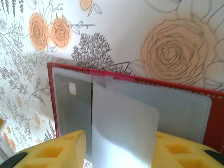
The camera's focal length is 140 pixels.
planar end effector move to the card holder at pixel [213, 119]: 52 mm right, 25 mm up.
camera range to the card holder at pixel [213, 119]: 71 mm.
